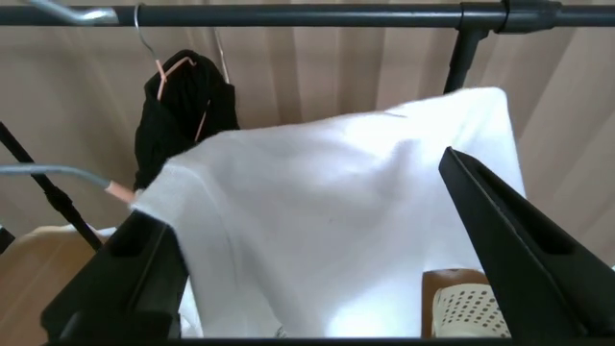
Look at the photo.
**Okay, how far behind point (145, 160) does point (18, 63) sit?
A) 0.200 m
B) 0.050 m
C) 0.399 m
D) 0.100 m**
C

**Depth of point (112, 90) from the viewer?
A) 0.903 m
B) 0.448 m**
A

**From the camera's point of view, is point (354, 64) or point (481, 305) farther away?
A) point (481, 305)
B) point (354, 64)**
A

